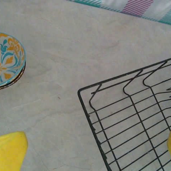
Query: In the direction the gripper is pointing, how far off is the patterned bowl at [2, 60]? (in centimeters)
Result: Estimated 23.0 cm.
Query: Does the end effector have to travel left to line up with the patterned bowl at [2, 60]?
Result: Yes
